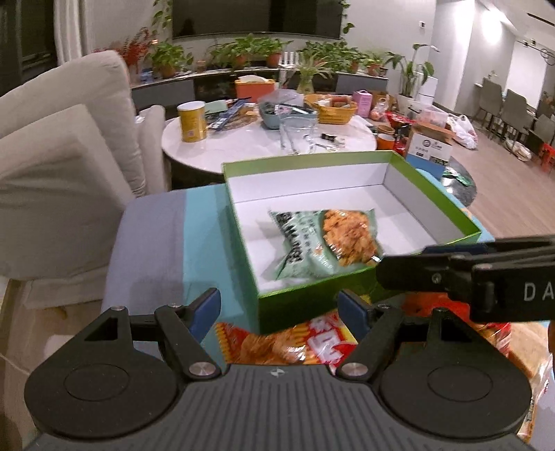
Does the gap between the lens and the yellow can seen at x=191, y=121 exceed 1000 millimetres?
no

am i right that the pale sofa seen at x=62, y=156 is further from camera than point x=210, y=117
no

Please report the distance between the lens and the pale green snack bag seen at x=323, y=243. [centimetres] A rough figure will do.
Roughly 26 centimetres.

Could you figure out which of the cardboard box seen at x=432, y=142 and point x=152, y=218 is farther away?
The cardboard box seen at x=432, y=142, by depth.

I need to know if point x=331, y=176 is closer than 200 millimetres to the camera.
no

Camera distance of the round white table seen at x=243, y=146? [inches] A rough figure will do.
29 inches.

